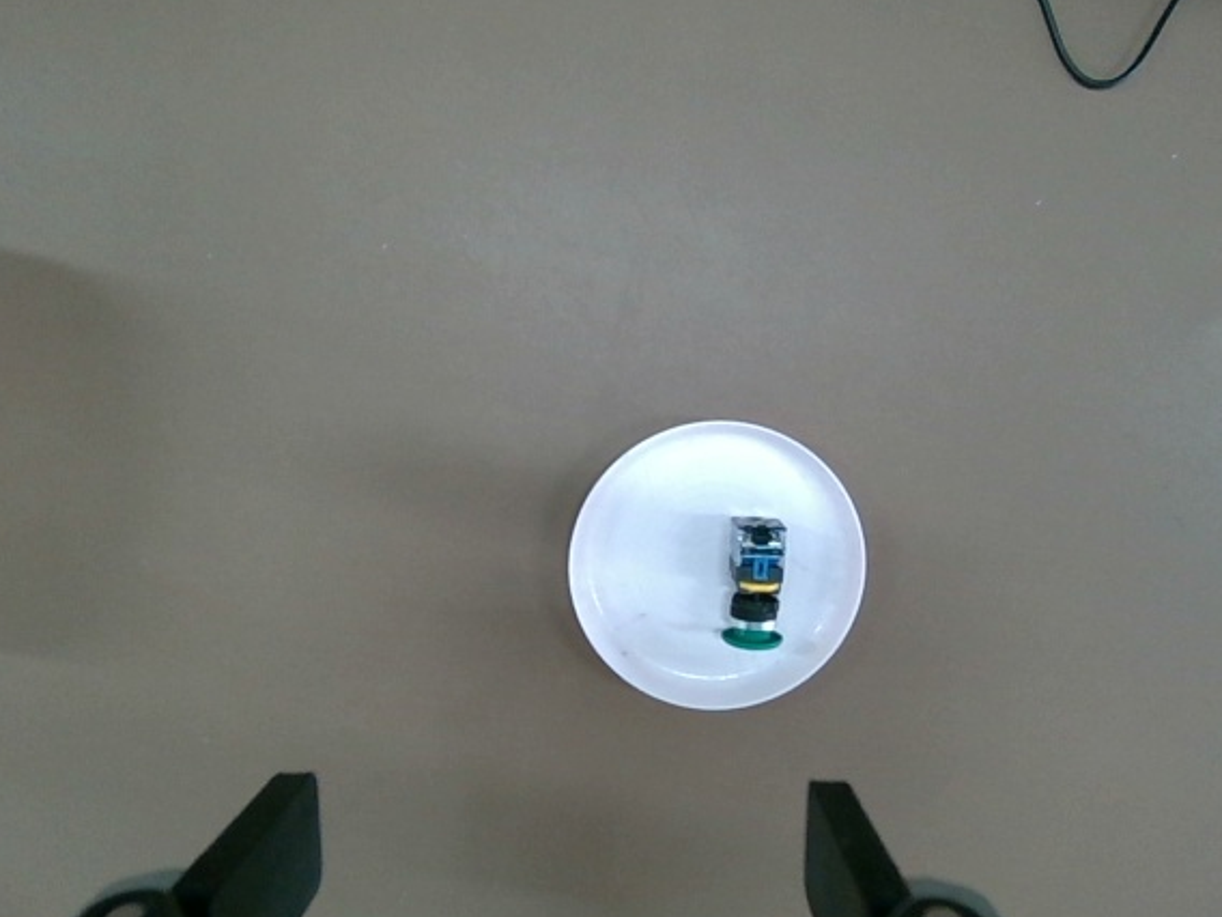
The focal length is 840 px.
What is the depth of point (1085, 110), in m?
0.49
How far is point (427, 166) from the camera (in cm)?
50.1
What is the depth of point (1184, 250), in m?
0.51
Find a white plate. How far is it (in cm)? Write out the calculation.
Position in the image: (650, 537)
Edge pixels: (571, 566), (865, 566)
Span in pixels = 865 - 571 = 294 px
Real span ~ 18.5 cm
Depth = focal length * real span / span in pixels = 840 * 18.5 / 294 = 52.9 cm
